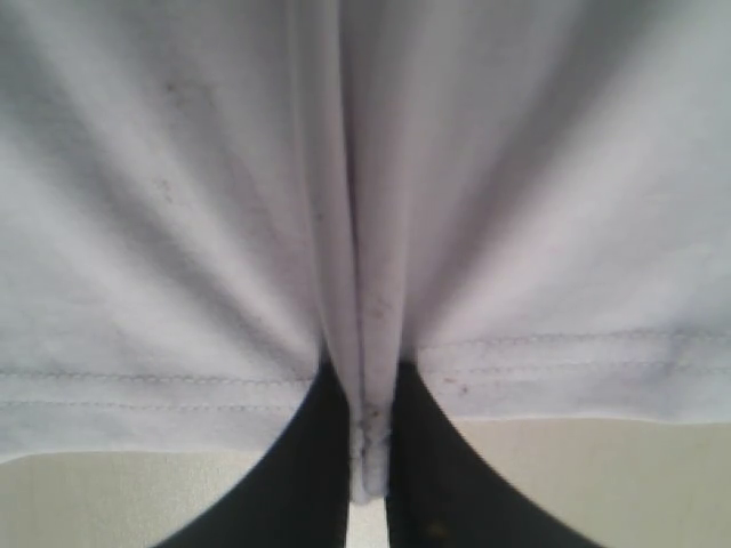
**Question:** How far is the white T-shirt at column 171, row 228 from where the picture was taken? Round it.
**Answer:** 4 inches.

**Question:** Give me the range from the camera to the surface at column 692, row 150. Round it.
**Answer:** 4 inches.

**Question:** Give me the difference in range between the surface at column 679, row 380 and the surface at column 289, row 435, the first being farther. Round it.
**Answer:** 1 inch.

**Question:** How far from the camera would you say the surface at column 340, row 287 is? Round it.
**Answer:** 4 inches.

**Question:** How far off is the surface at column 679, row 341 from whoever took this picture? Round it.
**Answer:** 4 inches.

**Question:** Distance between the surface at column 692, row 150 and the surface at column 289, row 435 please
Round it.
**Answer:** 3 inches.

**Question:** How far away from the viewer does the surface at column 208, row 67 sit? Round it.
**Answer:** 3 inches.

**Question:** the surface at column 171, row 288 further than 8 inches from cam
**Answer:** No.

